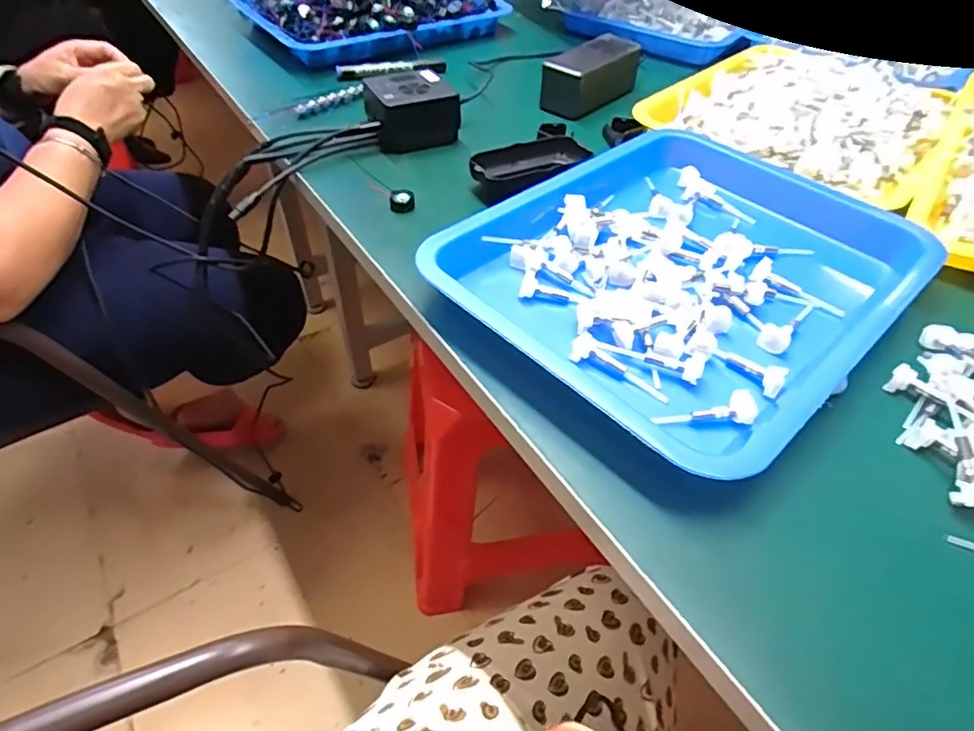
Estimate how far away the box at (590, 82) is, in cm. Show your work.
Edge pixels: (539, 99), (642, 54)
Physical size ~ 12.3 cm
Size in pixels = sqrt((642 - 539)**2 + (99 - 54)**2) = 112 px
Focal length ~ 580 px
Distance = focal length * physical size / size in pixels = 580 * 12.3 / 112 = 63.7 cm
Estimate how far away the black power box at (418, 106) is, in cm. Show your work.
Edge pixels: (365, 111), (460, 111)
Physical size ~ 9.3 cm
Size in pixels = 460 - 365 = 95 px
Distance = focal length * physical size / size in pixels = 580 * 9.3 / 95 = 56.8 cm
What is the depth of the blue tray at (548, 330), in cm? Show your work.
Edge pixels: (442, 230), (766, 469)
Physical size ~ 29.8 cm
Size in pixels = sqrt((766 - 442)**2 + (469 - 230)**2) = 403 px
Distance = focal length * physical size / size in pixels = 580 * 29.8 / 403 = 42.9 cm
